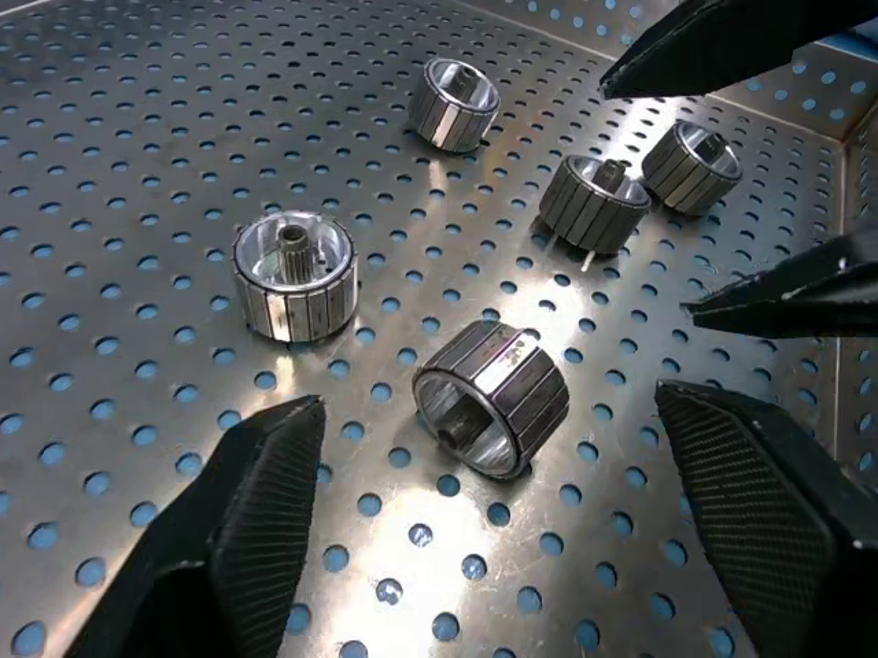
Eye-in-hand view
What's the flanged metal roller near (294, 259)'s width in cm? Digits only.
3.3
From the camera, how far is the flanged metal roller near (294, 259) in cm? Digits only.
15.3
